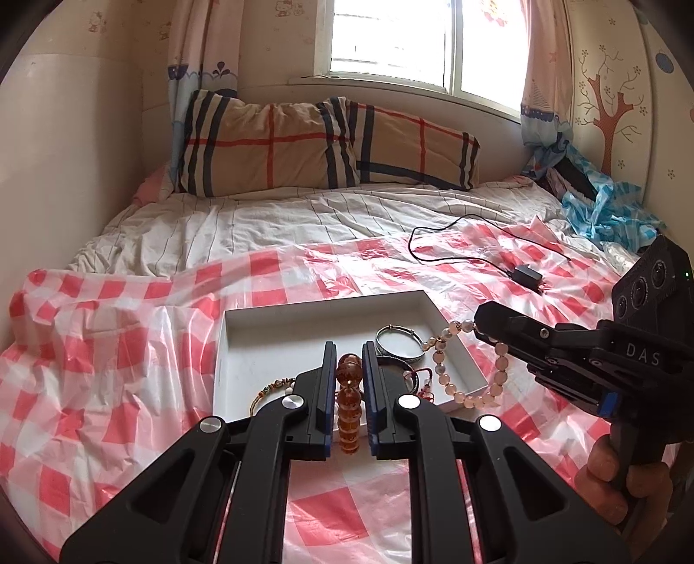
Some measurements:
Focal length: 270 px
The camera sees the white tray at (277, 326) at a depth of 36 cm.
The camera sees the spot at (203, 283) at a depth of 43 cm.
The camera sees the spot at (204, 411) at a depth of 24 cm.
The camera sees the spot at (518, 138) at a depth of 106 cm.
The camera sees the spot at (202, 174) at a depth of 75 cm.
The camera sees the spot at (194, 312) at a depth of 35 cm.
